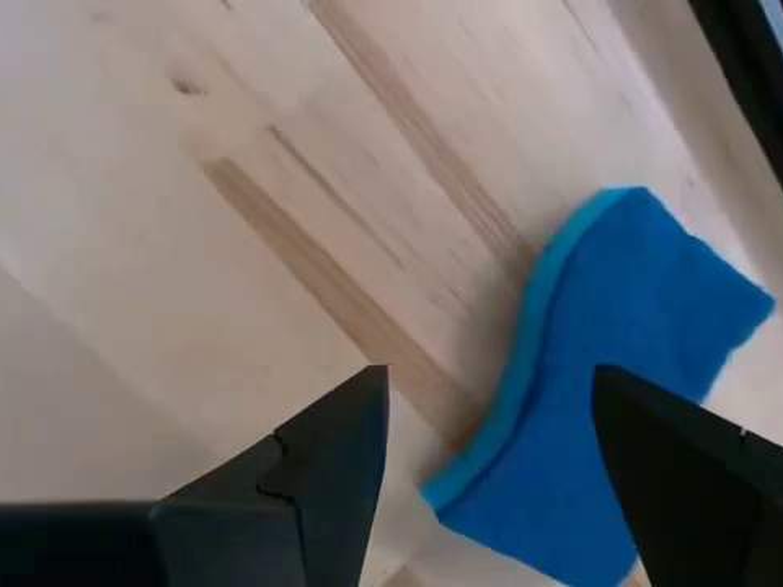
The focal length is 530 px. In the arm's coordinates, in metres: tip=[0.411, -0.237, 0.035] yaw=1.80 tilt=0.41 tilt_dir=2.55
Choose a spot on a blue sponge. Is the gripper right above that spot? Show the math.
Blue sponge: at (622, 310)
Spot straight below the gripper: (449, 352)
Gap right in the image ≈ 0.043 m
Gap up in the image ≈ 0.012 m
Image right, in the arm's axes = (cos(yaw), sin(yaw)) = (cos(1.80), sin(1.80)) = (-0.227, 0.974)
Image up, in the arm's axes = (-sin(yaw), cos(yaw)) = (-0.974, -0.227)
Move = gap right × image right + gap up × image up = 0.043 × (-0.227, 0.974) + 0.012 × (-0.974, -0.227) = (-0.021, 0.039) m
Goal = tip + move = (0.411, -0.237) + (-0.021, 0.039) = (0.390, -0.198) m
Length of the move = √((-0.021)² + 0.039²) = 0.044 m
Lined up (within 0.02 m)? 0.044 ≥ 0.02, so no
